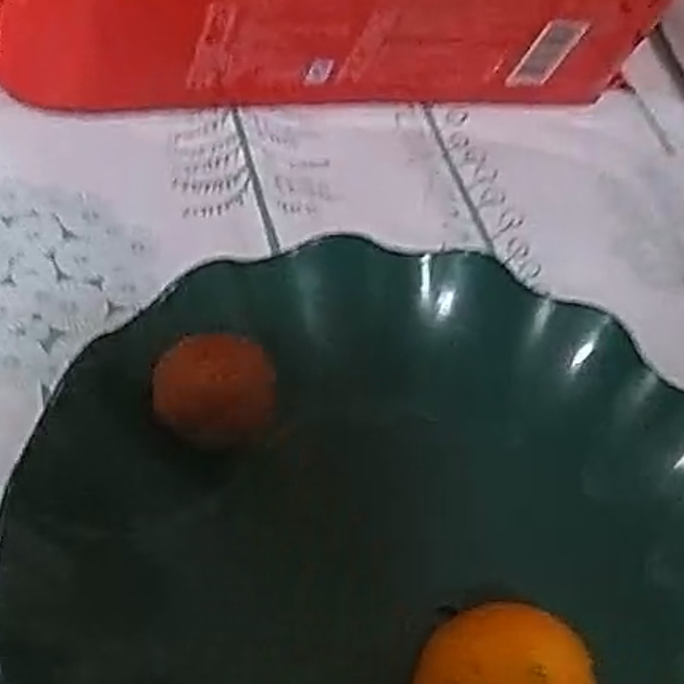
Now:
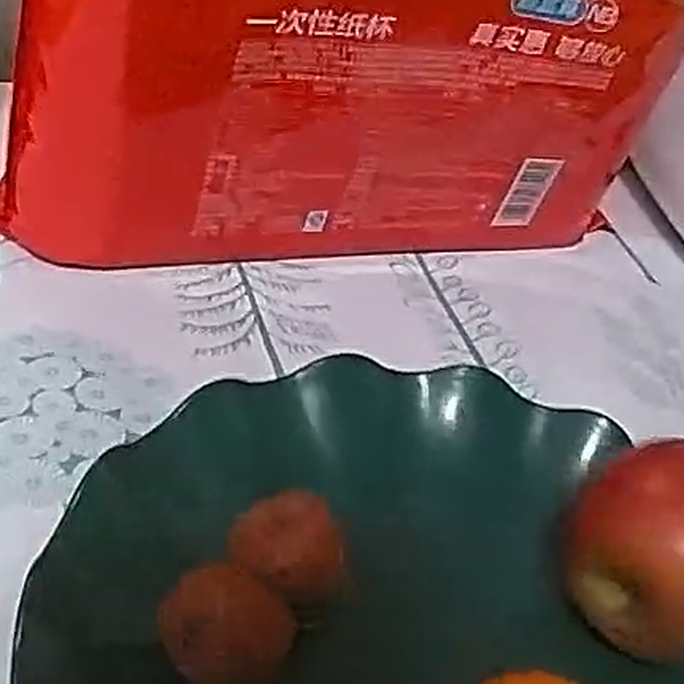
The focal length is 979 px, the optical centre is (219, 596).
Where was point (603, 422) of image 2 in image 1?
[606, 320]
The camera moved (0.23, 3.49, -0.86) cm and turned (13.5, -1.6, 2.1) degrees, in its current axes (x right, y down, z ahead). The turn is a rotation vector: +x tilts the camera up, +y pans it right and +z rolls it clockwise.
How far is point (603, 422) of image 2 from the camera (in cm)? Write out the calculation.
In image 1: (606, 320)
Lens distortion: too large to triangulate
Estimated depth ~ 30.9 cm
